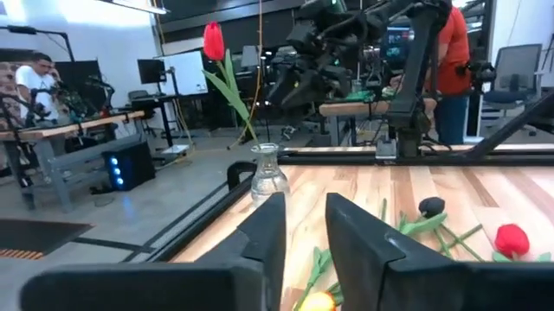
Operator: If this photo were flipped top-to-bottom, would the flower at column 214, row 46 be to the left or right of the broad green leaf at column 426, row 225?
A. right
B. left
Robot: B
Operator: If you crop this photo from the bottom edge upward, is the flower at column 214, row 46 the last of the two to be cut away, compared with the broad green leaf?
A. yes
B. no
Robot: A
Operator: If I drag the broad green leaf straight away from the flower at column 214, row 46, which way does it move in the image, left or right?
A. right
B. left
Robot: A
